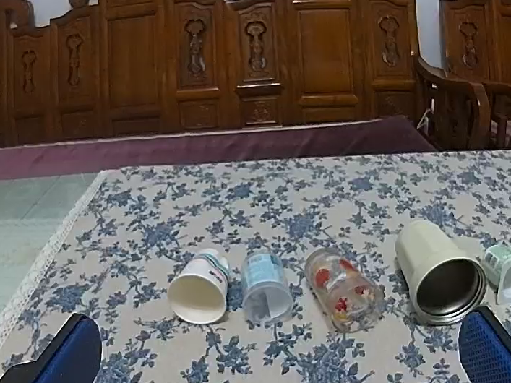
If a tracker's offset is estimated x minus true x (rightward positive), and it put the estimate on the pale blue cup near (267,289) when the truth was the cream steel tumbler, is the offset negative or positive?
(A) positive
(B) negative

B

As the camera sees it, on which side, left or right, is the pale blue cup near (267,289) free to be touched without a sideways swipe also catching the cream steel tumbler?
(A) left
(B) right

A

